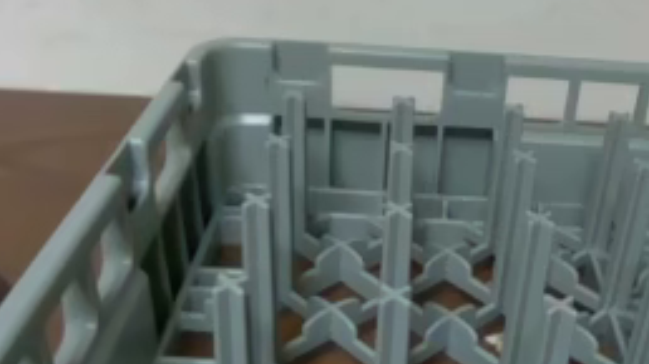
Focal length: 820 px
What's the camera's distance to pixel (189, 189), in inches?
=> ~15.9 inches
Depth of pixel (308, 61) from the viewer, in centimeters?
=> ~44.4 centimeters
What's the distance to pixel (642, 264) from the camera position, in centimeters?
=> ~41.4 centimeters
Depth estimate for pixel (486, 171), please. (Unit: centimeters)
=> ~45.6 centimeters
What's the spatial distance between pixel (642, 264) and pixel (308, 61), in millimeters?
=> ~208 millimeters
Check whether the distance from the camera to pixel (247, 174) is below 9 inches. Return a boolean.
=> false
